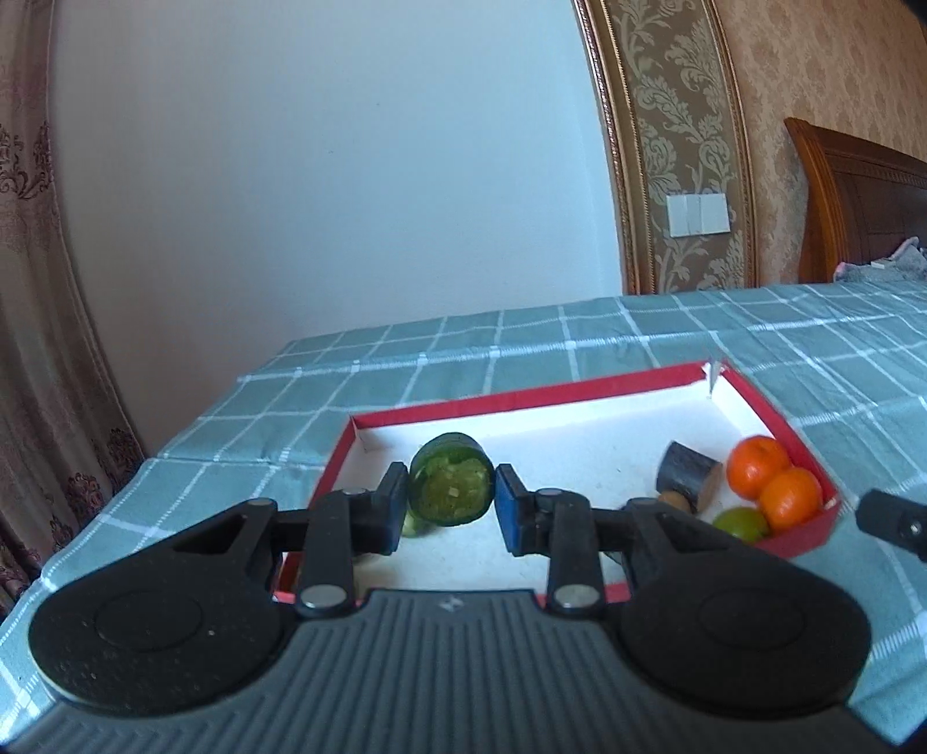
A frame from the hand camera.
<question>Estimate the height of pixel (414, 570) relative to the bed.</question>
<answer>0 mm</answer>
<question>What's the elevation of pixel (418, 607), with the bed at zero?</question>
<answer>141 mm</answer>
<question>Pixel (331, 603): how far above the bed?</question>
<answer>143 mm</answer>
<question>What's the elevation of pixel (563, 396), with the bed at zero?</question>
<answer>26 mm</answer>
